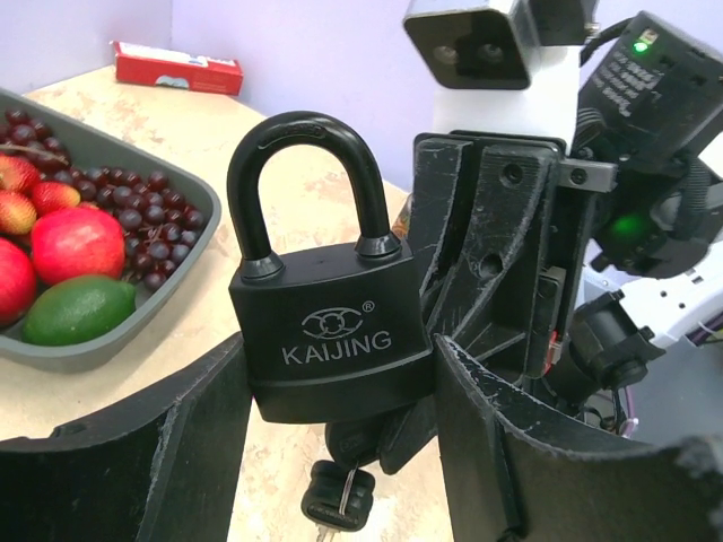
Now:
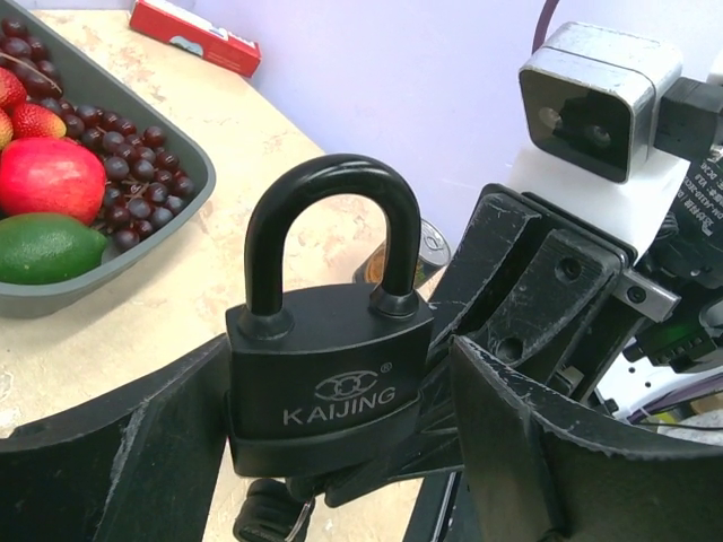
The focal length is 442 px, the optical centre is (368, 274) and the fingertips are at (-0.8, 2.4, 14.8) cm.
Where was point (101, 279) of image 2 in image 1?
[141, 321]
